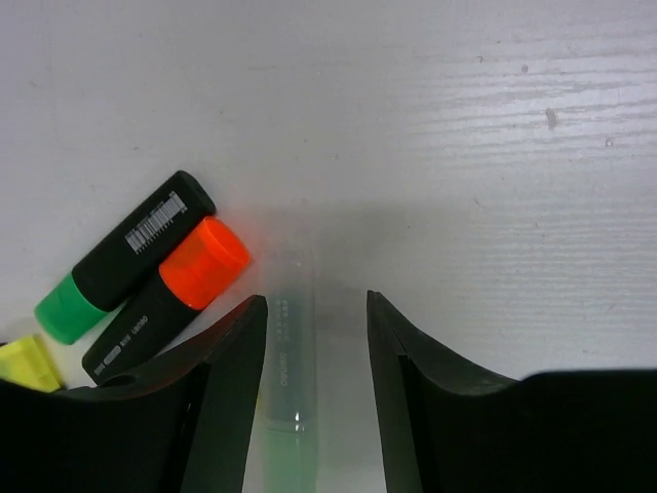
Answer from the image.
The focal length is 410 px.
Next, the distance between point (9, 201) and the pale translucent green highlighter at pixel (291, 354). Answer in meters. Approx. 0.163 meters.
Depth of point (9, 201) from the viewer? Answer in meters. Approx. 0.203 meters.
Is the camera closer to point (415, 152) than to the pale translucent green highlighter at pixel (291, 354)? Yes.
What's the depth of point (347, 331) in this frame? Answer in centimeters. Approx. 17.0 centimeters.
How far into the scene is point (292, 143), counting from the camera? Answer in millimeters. Approx. 163 millimeters.
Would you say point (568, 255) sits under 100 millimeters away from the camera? No.
